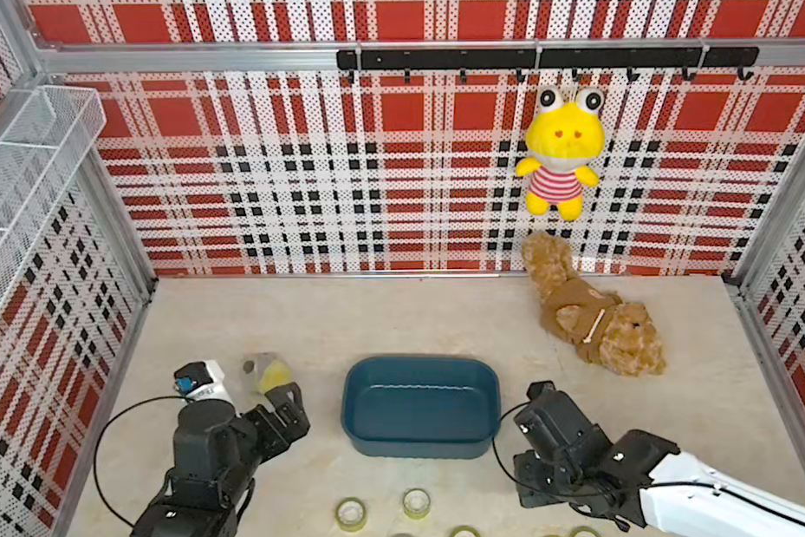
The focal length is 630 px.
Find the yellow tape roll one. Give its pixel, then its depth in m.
(350, 514), 0.924 m
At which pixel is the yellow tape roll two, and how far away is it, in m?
(416, 503), 0.939 m
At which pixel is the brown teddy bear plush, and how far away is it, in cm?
(611, 333), 103.7 cm
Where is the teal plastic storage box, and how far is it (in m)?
(405, 408), 1.058 m
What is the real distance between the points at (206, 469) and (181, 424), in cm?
5.1
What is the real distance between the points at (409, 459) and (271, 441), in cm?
29.4
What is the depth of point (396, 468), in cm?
98.8
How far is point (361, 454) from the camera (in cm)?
99.1
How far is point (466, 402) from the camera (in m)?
1.07
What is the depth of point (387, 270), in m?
1.29
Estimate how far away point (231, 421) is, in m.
0.64
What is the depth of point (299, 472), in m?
0.98
